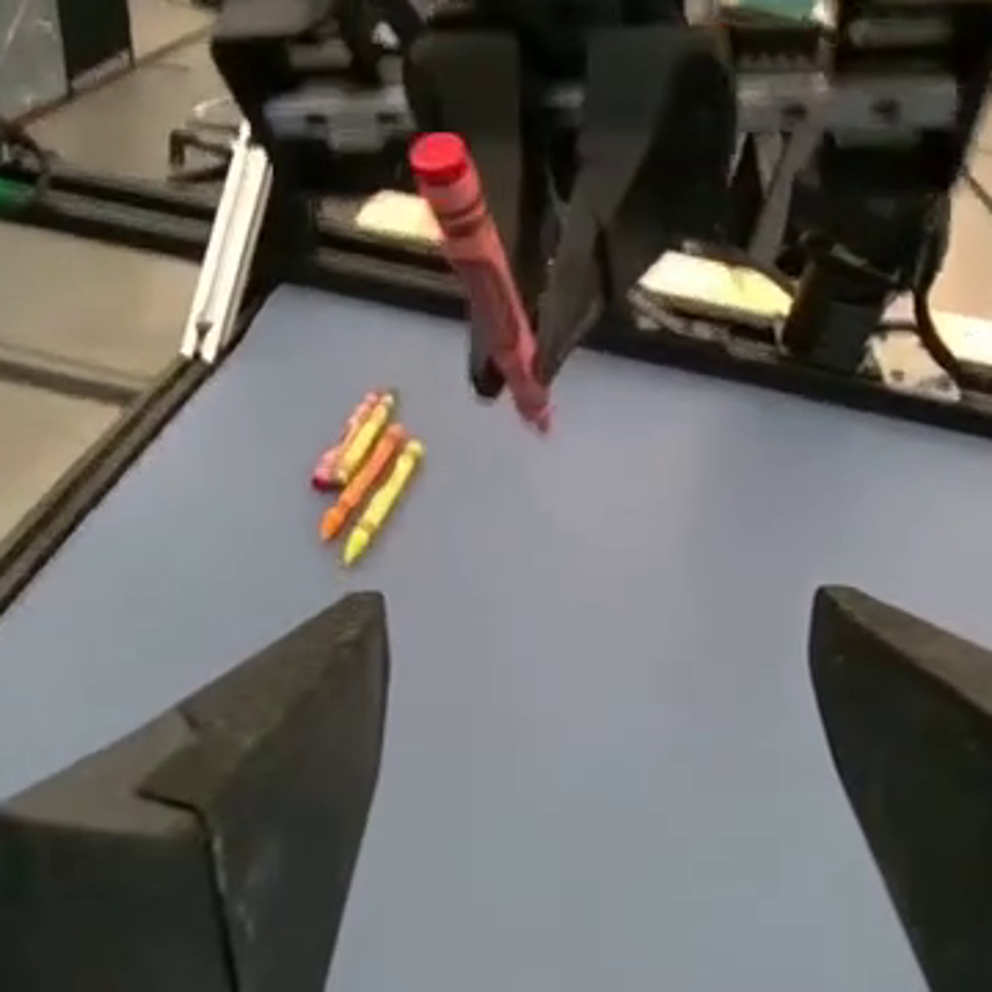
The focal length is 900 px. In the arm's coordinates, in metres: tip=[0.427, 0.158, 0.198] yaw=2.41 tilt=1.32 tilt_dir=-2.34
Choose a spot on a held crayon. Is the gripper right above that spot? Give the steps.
Held crayon: pixel (480, 276)
Spot straight below the gripper: below the image
Error right in the image ≈ -0.019 m
Error up in the image ≈ 0.050 m
Image right, in the arm's axes = (cos(yaw), sin(yaw)) = (cos(2.41), sin(2.41)) = (-0.744, 0.668)
Image up, in the arm's axes = (-sin(yaw), cos(yaw)) = (-0.668, -0.744)
Move = error right × image right + error up × image up = -0.019 × (-0.744, 0.668) + 0.050 × (-0.668, -0.744) = (-0.019, -0.050) m
Target = tip + move = (0.427, 0.158) + (-0.019, -0.050) = (0.408, 0.108) m
Length of the move = √((-0.019)² + (-0.050)²) = 0.053 m
Lined up (within 0.02 m)? 0.053 ≥ 0.02, so no
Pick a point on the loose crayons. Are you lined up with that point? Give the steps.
Loose crayons: pixel (370, 469)
Spot straight below the gripper: below the image
Error right in the image ≈ -0.055 m
Error up in the image ≈ 0.281 m
Image right, in the arm's axes = (cos(yaw), sin(yaw)) = (cos(2.41), sin(2.41)) = (-0.744, 0.668)
Image up, in the arm's axes = (-sin(yaw), cos(yaw)) = (-0.668, -0.744)
Move = error right × image right + error up × image up = -0.055 × (-0.744, 0.668) + 0.281 × (-0.668, -0.744) = (-0.147, -0.246) m
Target = tip + move = (0.427, 0.158) + (-0.147, -0.246) = (0.280, -0.088) m
Length of the move = √((-0.147)² + (-0.246)²) = 0.287 m
Lined up (within 0.02 m)? 0.287 ≥ 0.02, so no
